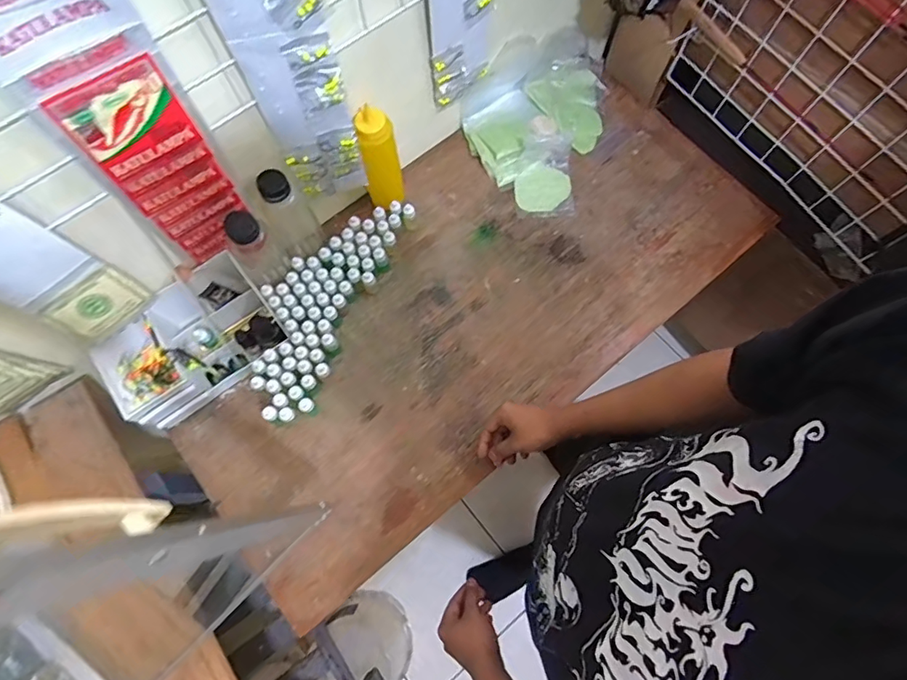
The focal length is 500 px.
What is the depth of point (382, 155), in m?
0.741
